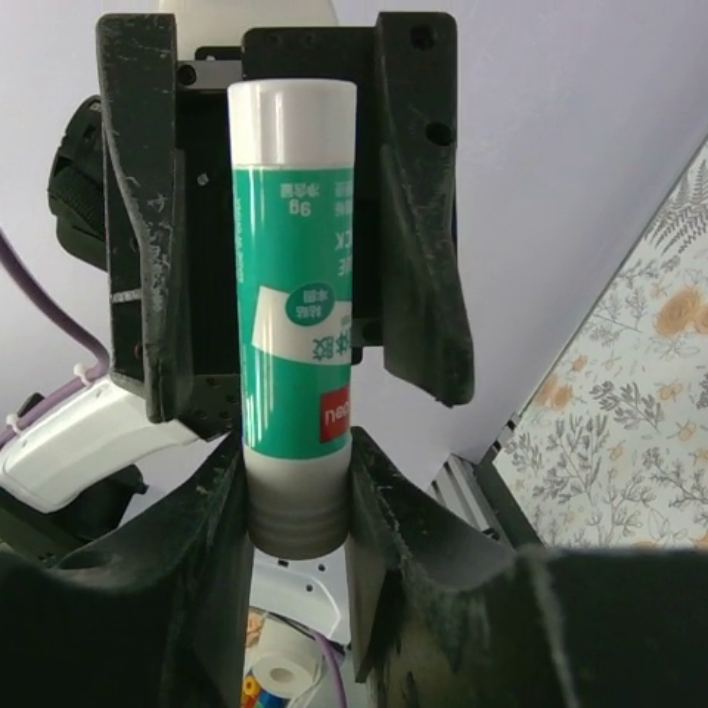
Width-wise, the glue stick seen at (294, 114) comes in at 2 centimeters.
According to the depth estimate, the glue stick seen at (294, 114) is 9 centimeters from the camera.
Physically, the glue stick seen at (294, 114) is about 8 centimeters in length.
